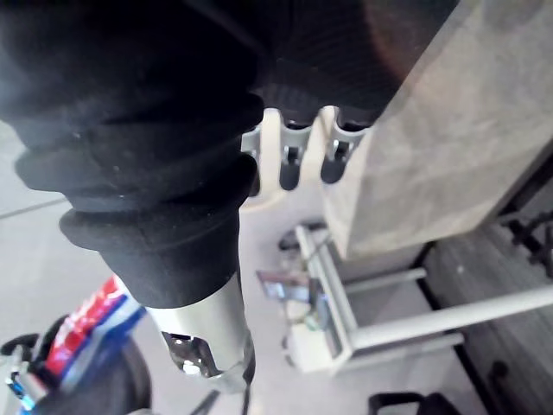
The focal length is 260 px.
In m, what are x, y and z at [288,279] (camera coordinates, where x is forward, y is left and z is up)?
(1.023, -0.072, -0.242)

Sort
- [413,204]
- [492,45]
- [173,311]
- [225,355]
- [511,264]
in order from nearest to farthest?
[173,311]
[225,355]
[492,45]
[413,204]
[511,264]

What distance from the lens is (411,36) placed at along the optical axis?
0.067 meters

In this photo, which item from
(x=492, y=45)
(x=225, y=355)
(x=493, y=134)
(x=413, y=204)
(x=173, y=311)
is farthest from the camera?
(x=413, y=204)

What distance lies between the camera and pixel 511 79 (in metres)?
0.159

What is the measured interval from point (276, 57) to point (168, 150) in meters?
0.036

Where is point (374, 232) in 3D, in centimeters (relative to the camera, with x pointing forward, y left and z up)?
(27.8, -11.1, -1.5)

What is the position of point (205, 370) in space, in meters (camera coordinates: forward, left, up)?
(0.099, 0.024, -0.058)

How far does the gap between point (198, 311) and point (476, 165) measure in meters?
0.253

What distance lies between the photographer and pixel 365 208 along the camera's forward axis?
24.1 cm

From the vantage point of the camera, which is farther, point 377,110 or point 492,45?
point 492,45

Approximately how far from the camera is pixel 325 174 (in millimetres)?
168

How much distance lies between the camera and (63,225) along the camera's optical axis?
6.1cm

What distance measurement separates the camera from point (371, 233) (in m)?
0.278

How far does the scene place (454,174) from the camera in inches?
8.89

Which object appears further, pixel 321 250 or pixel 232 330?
pixel 321 250

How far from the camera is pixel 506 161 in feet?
0.739

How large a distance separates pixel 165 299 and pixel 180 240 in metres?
0.024

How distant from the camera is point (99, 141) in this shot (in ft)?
0.149

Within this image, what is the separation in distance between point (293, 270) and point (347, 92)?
1.083m

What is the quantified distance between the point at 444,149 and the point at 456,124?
0.022m

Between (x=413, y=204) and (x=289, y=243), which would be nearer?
(x=413, y=204)

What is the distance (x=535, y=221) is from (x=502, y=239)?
8.12 inches
